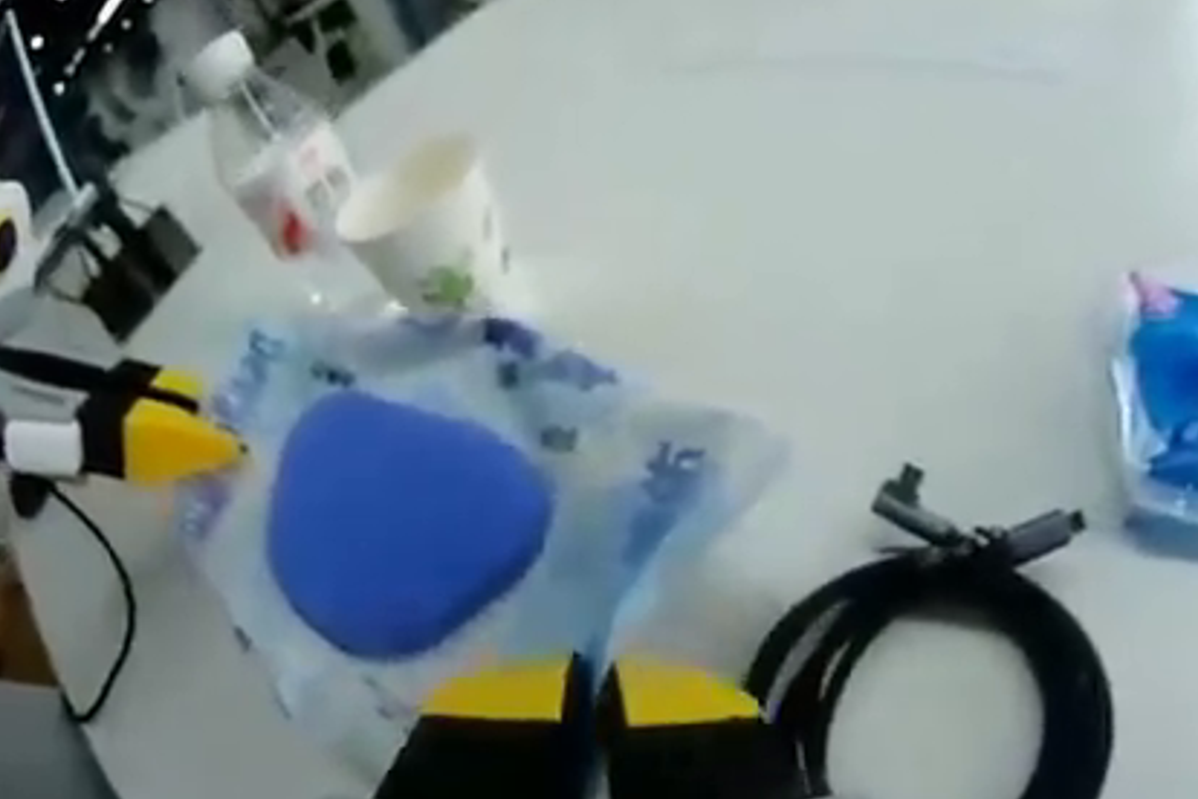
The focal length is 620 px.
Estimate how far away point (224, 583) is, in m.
0.18
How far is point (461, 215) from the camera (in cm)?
22.6
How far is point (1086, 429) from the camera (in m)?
0.15
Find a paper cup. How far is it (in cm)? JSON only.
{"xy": [421, 224], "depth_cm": 21.8}
